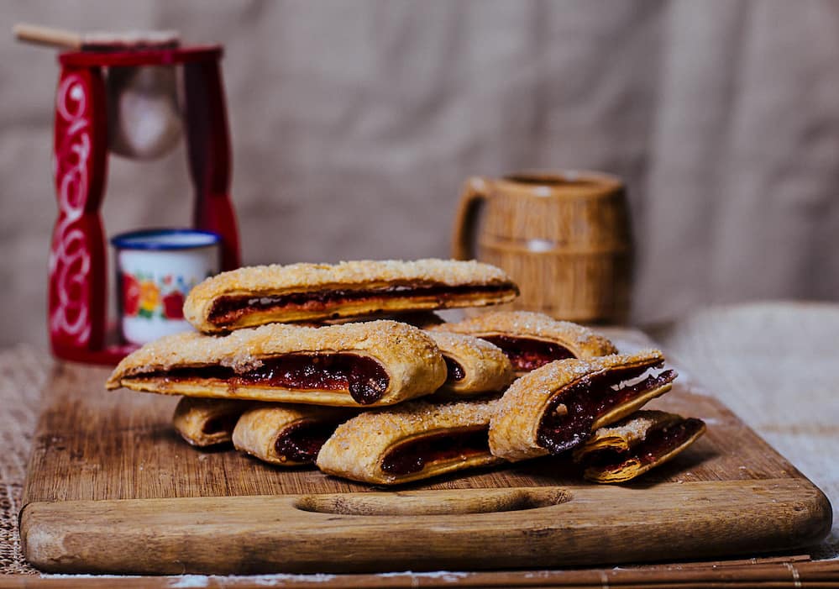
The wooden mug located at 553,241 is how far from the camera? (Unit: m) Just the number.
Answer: 1.006
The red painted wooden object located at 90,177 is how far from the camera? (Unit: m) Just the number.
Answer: 0.932
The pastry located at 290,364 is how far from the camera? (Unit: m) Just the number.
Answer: 0.743
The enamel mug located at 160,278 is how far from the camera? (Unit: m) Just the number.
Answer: 0.915
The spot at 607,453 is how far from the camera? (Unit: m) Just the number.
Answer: 0.732
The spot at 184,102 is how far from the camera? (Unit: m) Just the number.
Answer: 0.975
